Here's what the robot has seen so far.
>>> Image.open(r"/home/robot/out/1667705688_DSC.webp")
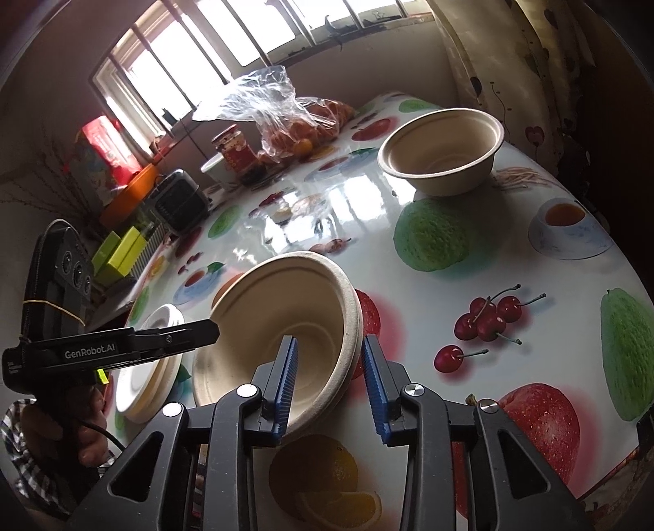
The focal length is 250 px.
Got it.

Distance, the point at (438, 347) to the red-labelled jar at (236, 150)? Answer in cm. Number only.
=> 49.7
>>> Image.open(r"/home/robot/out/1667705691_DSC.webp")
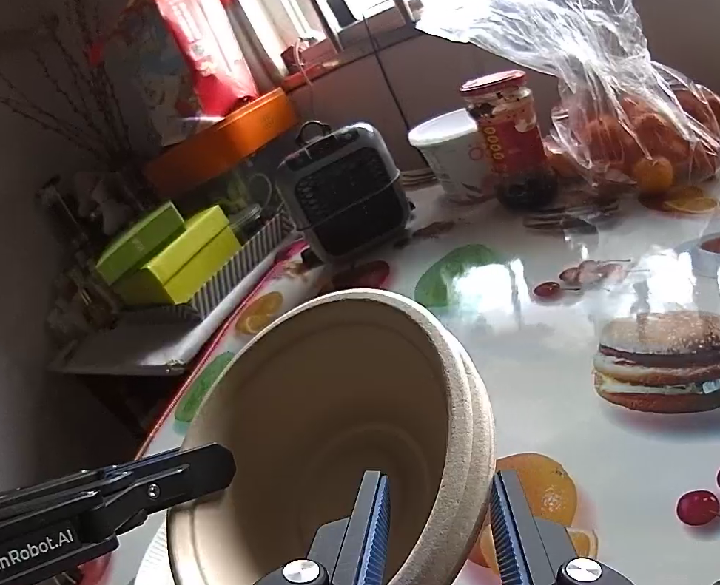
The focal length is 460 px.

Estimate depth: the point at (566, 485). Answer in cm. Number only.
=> 18.8
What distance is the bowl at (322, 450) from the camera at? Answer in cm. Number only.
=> 18.2
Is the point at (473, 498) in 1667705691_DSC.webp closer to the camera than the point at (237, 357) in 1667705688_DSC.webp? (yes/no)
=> Yes
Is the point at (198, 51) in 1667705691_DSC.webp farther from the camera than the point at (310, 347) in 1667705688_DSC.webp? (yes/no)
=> Yes
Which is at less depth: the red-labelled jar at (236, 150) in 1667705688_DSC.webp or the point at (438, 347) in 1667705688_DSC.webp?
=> point at (438, 347) in 1667705688_DSC.webp
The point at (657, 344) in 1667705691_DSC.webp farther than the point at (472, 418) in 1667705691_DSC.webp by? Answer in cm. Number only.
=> 11.7
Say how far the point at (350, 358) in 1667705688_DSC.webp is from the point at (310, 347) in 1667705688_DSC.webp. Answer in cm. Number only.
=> 6.7
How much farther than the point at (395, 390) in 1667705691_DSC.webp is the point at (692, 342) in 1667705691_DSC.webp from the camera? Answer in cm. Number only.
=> 5.0
